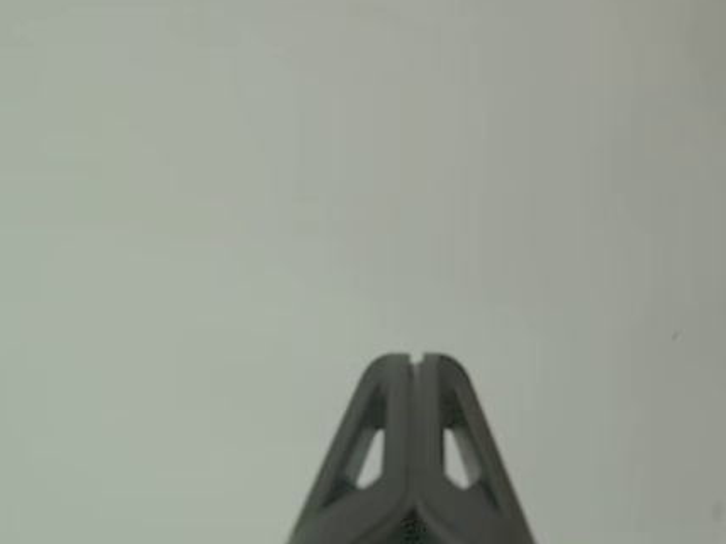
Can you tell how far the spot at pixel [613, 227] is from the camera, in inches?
Somewhere near 26.5 in.
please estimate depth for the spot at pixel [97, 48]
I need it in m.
0.615 m, roughly.
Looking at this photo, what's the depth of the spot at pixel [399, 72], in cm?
Looks like 62.1 cm.
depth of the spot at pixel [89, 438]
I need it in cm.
Depth: 76.2 cm.
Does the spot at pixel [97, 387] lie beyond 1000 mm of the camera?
no
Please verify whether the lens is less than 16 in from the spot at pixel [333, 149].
no
